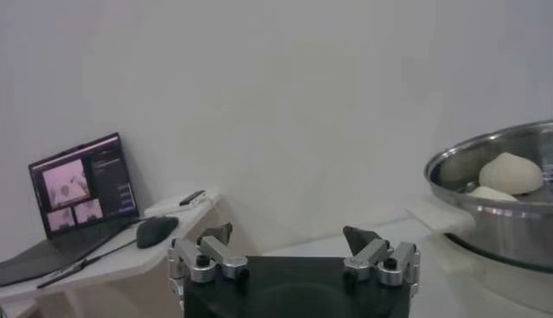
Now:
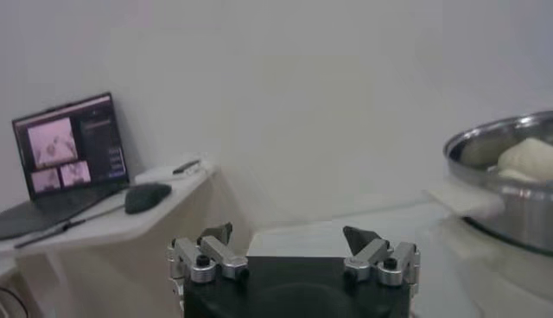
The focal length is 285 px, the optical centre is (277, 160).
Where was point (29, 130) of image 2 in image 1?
[44, 173]
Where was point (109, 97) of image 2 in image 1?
[117, 137]
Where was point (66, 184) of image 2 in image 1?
[80, 222]
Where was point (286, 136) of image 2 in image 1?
[284, 161]
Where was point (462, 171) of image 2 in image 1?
[440, 191]
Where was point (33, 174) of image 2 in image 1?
[49, 215]
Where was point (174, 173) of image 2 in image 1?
[180, 204]
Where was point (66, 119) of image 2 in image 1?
[78, 160]
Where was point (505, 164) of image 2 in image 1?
[484, 179]
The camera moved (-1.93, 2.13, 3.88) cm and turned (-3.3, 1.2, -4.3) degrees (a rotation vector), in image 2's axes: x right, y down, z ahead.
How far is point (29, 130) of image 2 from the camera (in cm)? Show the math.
Match in image 1: (44, 173)
Lens distortion: small
Corrected for the turn = (44, 173) rotated by (3.3, -1.2, 4.3) degrees = (34, 139)
Disparity in y = 139 - 130 = 9 px, too small to triangulate
Estimated depth ≈ 81.4 cm
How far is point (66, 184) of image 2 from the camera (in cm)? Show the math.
Match in image 1: (80, 222)
Lens distortion: small
Corrected for the turn = (80, 222) rotated by (3.3, -1.2, 4.3) degrees = (69, 191)
Disparity in y = 191 - 184 = 7 px, too small to triangulate
Estimated depth ≈ 80.3 cm
